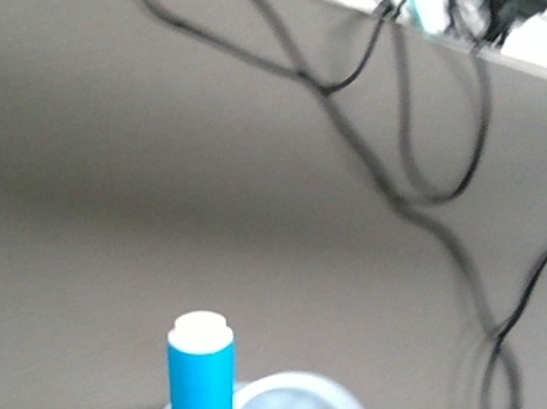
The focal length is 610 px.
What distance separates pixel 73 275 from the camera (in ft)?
1.10

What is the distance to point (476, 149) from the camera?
500mm

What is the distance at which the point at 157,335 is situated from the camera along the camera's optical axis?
0.35 m

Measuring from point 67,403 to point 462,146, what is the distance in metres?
0.35

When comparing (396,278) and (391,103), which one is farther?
(391,103)

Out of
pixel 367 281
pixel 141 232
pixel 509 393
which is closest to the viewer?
pixel 141 232

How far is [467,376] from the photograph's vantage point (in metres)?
0.44

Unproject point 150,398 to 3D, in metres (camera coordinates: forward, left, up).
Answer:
(0.336, 0.070, -0.110)

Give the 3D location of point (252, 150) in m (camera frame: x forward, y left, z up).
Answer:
(0.408, 0.015, 0.035)

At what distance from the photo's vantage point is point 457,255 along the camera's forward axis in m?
0.46

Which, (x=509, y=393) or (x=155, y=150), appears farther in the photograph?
(x=509, y=393)

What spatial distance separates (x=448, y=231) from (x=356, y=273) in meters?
0.09

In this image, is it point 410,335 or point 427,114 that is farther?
point 427,114

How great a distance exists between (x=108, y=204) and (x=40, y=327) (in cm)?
8.1

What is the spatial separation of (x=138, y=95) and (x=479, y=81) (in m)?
0.29

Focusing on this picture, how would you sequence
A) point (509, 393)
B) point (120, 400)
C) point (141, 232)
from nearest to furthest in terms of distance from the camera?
1. point (120, 400)
2. point (141, 232)
3. point (509, 393)

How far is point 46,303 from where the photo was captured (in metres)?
0.33

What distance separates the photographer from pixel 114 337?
336mm

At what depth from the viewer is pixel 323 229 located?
1.368ft

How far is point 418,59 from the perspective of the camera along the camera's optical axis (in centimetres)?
49.6

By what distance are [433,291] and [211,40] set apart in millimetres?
235

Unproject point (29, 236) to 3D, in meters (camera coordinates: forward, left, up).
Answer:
(0.330, 0.136, -0.017)

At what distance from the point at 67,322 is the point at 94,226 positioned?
5.7cm
